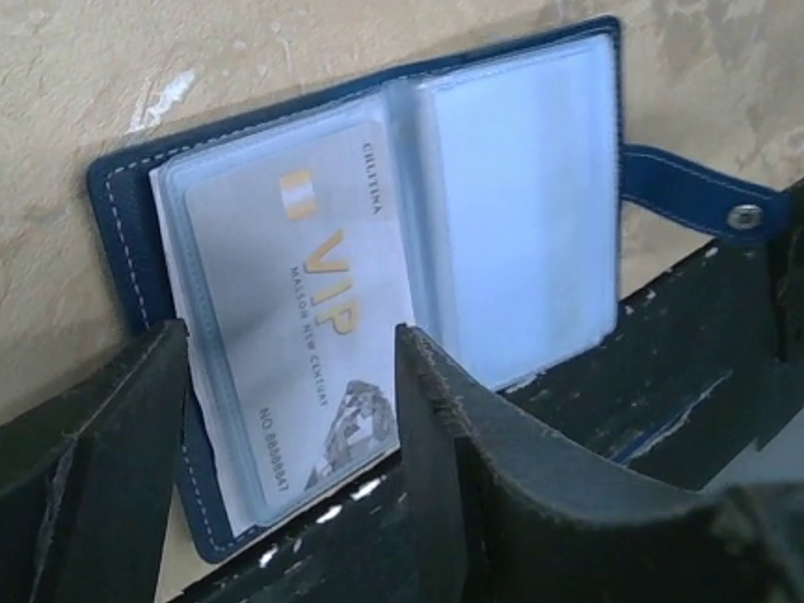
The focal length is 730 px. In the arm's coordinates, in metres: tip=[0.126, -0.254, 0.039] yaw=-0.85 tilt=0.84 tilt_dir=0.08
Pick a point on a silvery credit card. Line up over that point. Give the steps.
Silvery credit card: at (298, 237)
Spot straight below the gripper: (245, 314)
Offset right in the image ≈ 0.013 m
Offset up in the image ≈ 0.016 m
Image right, in the arm's axes = (cos(yaw), sin(yaw)) = (cos(-0.85), sin(-0.85)) = (0.660, -0.751)
Image up, in the arm's axes = (-sin(yaw), cos(yaw)) = (0.751, 0.660)
Move = offset right × image right + offset up × image up = 0.013 × (0.660, -0.751) + 0.016 × (0.751, 0.660) = (0.021, 0.001) m
Target = tip + move = (0.126, -0.254) + (0.021, 0.001) = (0.147, -0.253) m
Length of the move = √(0.021² + 0.001²) = 0.021 m
Lined up before the move (within 0.02 m)? 0.021 ≥ 0.02, so no
